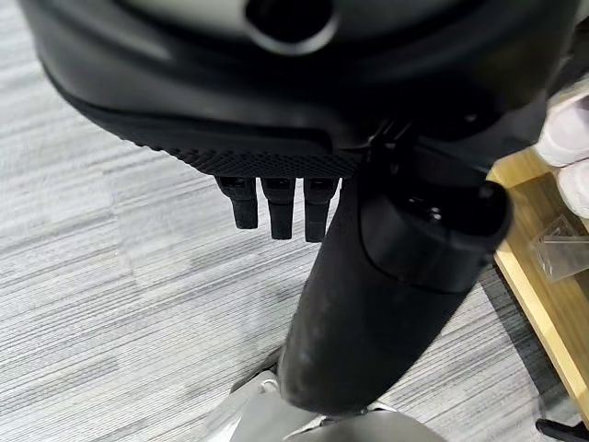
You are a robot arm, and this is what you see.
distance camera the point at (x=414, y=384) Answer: Maybe 0.564 m.
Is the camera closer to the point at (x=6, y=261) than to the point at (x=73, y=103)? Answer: no
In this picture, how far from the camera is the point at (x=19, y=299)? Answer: The camera is 0.519 m from the point at (x=19, y=299).
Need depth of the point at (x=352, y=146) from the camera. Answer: Around 0.062 m.
